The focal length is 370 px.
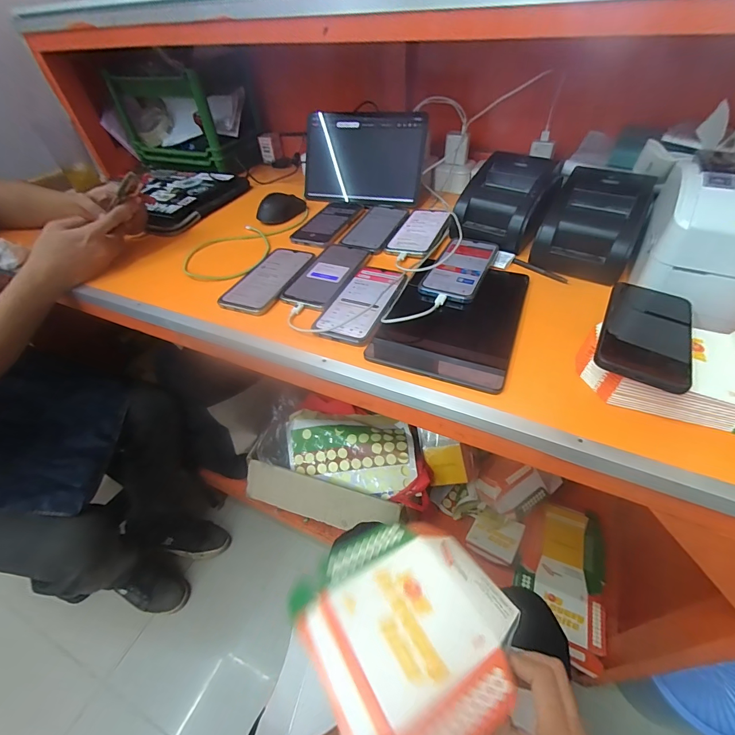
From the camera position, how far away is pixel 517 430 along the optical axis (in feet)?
1.26

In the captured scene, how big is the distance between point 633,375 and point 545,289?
0.22m

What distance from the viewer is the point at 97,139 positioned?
0.95 metres

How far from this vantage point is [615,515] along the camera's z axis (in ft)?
2.96

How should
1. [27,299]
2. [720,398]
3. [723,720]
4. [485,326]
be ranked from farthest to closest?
1. [723,720]
2. [27,299]
3. [485,326]
4. [720,398]

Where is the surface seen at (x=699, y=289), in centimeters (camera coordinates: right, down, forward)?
(37.6, -8.8, 42.0)

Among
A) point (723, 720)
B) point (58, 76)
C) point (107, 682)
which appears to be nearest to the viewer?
point (723, 720)

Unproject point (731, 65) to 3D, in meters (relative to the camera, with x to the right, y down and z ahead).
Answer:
(0.606, -0.504, 0.618)

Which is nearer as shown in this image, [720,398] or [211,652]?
[720,398]

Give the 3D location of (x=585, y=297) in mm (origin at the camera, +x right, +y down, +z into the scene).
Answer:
(299, -97, 509)

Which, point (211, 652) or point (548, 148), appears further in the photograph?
point (211, 652)

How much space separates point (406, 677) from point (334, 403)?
770 mm

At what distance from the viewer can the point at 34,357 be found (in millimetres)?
648

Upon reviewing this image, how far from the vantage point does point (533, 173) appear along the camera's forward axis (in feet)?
2.01

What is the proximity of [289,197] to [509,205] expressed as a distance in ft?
1.42

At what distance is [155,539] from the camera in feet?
3.38

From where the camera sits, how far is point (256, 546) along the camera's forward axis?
3.594ft

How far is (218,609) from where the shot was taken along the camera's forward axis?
40.68 inches

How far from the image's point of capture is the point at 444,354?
451 mm

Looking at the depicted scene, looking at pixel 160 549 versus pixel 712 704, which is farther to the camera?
pixel 160 549

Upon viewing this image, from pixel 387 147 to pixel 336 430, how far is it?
0.64 meters

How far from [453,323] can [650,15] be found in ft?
1.73

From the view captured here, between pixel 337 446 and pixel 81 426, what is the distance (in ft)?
1.80
